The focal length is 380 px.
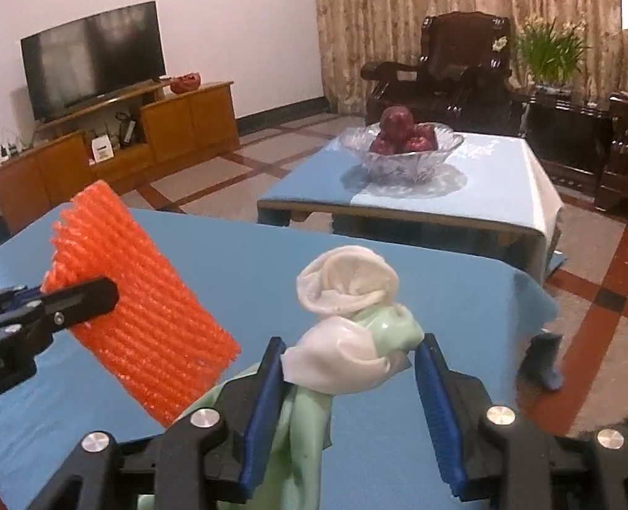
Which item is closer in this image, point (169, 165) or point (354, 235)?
point (354, 235)

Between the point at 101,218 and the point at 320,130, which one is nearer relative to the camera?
the point at 101,218

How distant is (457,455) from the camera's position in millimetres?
66

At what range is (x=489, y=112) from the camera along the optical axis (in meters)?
2.097

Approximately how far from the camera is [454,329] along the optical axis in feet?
1.347

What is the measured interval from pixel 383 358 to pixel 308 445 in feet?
0.108

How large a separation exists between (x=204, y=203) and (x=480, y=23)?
2250 millimetres

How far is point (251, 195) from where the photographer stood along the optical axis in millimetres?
2179

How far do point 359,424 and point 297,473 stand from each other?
0.835 feet

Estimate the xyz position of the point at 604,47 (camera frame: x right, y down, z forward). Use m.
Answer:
(1.826, -1.339, 1.623)

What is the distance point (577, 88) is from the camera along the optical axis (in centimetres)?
192.7

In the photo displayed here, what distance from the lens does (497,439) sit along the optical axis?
0.216 feet

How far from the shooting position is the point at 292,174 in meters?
0.899

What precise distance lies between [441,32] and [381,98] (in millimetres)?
780

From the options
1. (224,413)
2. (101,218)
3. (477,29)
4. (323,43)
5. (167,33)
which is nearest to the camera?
(224,413)

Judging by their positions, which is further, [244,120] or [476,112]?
[244,120]

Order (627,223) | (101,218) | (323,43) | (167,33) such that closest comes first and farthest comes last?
1. (101,218)
2. (627,223)
3. (167,33)
4. (323,43)

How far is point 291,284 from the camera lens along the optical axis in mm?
527

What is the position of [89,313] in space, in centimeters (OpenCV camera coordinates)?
(-10.2, 2.7, 14.9)

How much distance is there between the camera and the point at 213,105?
2.878m

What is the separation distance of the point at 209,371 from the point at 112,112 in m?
3.079

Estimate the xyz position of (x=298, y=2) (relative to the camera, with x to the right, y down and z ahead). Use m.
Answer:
(-0.222, -2.646, 3.361)

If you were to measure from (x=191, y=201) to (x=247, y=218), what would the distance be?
1.750 ft
